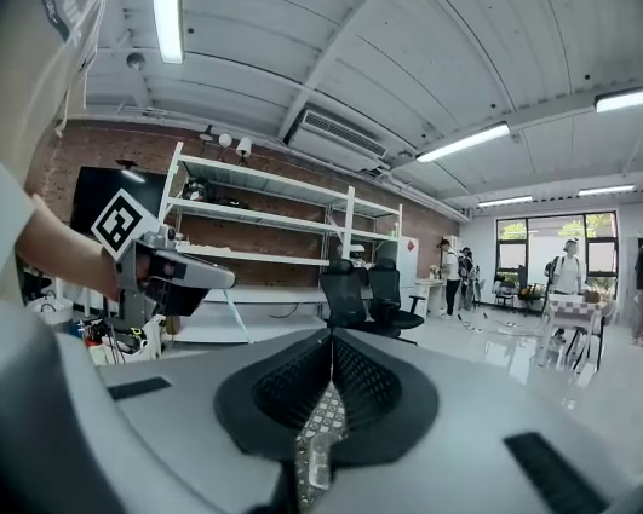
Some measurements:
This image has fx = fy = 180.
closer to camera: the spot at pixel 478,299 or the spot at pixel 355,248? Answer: spot at pixel 355,248
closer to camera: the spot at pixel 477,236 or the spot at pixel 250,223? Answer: spot at pixel 250,223
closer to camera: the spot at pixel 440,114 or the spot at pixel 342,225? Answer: spot at pixel 440,114
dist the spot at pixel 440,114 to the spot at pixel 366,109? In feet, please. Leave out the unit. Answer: 3.0
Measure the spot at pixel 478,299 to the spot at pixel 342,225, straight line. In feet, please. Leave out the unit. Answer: 13.0
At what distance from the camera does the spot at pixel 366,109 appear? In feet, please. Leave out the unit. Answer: 5.8
